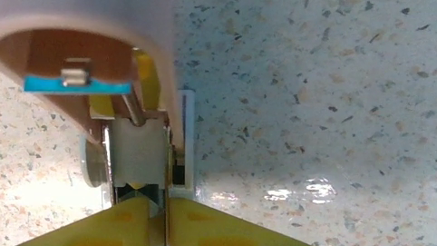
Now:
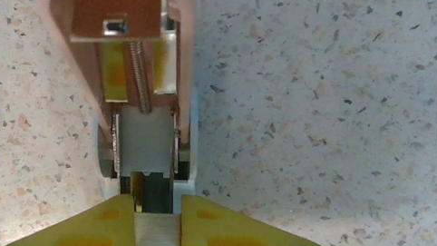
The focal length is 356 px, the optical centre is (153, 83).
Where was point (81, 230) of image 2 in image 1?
on the gripper
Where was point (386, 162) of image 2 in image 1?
[369, 175]
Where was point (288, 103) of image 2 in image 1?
[265, 107]
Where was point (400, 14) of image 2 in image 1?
[406, 11]
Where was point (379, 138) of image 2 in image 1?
[364, 149]
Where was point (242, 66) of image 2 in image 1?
[216, 65]
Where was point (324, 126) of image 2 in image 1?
[303, 133]
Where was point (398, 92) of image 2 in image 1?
[392, 101]
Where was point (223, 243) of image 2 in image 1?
on the gripper
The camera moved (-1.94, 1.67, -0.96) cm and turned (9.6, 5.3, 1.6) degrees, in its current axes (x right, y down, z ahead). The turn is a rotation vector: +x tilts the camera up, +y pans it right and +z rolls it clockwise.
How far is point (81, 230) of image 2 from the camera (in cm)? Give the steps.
Same point in image 1: it moves with the camera, so can't triangulate
Depth by eye ≈ 7.2 cm
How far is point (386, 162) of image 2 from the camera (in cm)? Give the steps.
Same point in image 1: (369, 175)
Lens distortion: small
Without the rotation = (369, 175) rotated by (-9.6, -5.3, -1.6) degrees = (340, 230)
Disparity in y = 230 - 162 = 68 px
Pixels from centre = 230 - 83 = 147 px
Depth = (focal length · move down - pixels from centre · move ahead) / disparity = (356 · 1.67 - 147 · (-0.96)) / 68 = (594.52 - (-141.12)) / 68 = 735.64 / 68 = 10.8 cm
